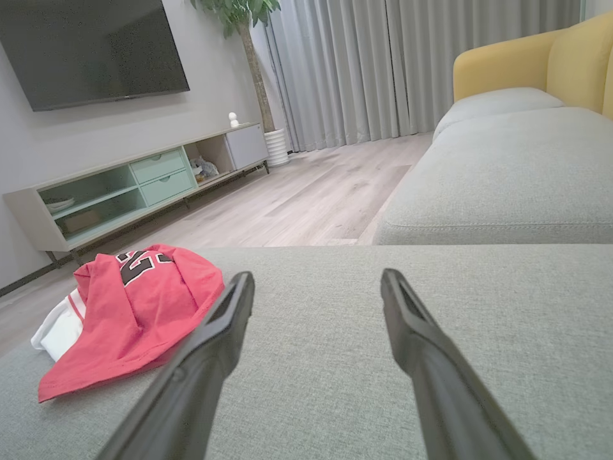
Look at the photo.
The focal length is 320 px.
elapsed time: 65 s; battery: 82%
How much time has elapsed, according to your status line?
65 seconds have elapsed.
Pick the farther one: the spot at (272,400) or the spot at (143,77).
The spot at (143,77).
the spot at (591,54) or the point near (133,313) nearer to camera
The point near (133,313).
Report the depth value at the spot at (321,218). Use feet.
6 ft.
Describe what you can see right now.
A living room with a red garment lying on a grey fabric surface in front of my gripper, a yellow and grey sofa, a low TV cabinet, a wall-mounted TV, a potted plant and grey curtains.
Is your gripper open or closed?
It is open.
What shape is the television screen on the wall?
Rectangular.
